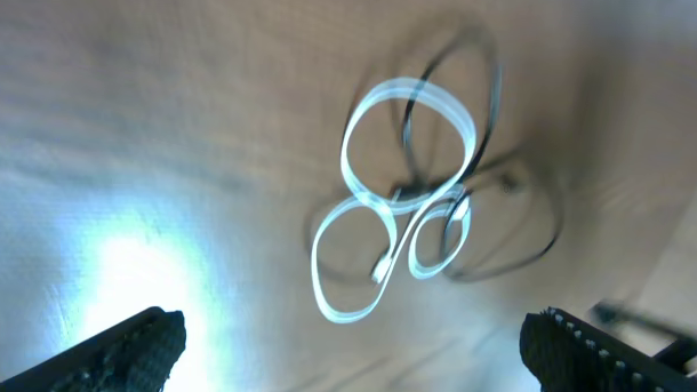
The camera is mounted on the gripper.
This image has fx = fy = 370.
how far is point (411,332) from point (536,335) in real life
Use cm. No need to be exact. Answer in JSON.
Answer:
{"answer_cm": 32}
What's the depth of point (537,333) in this frame in cm? No need to be exact. Answer in JSON.
Answer:
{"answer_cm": 10}
Which object has the greater depth, point (126,302) or point (536,335)? Answer in JSON.
Answer:
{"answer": "point (126,302)"}
I need the actual distance from point (126,302) to point (400,305), not the on-screen one. Use cm. No need to be exact. Answer in JSON.
Answer:
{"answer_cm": 24}
